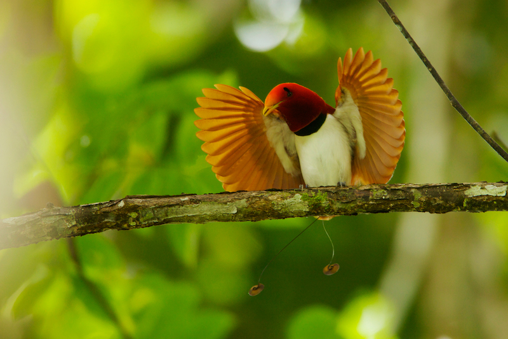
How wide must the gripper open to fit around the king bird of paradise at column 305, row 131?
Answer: 14.0 cm
